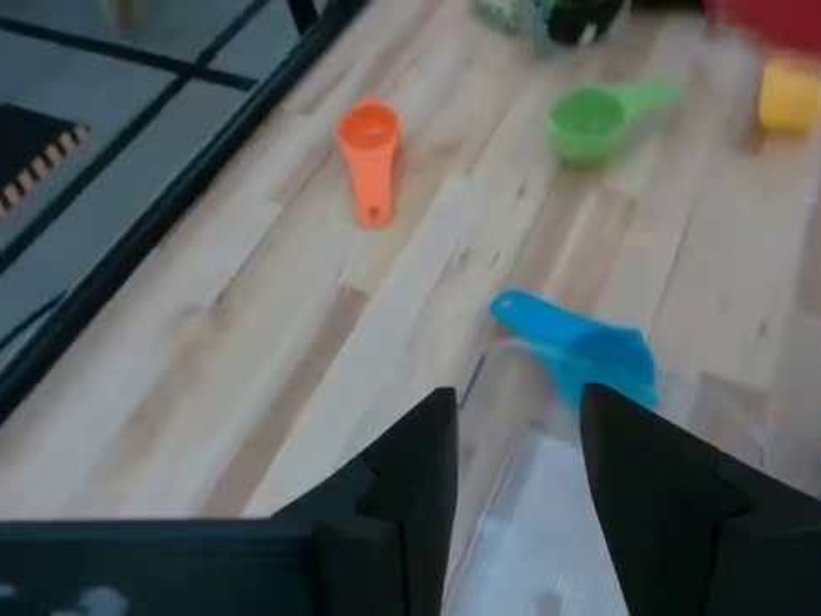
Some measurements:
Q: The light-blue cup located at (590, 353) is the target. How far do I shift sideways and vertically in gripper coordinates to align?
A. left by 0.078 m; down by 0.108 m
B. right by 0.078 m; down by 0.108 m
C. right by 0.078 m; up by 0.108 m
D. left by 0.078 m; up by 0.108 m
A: B. right by 0.078 m; down by 0.108 m
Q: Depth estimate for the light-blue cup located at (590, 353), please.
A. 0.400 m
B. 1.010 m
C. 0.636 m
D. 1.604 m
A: A. 0.400 m
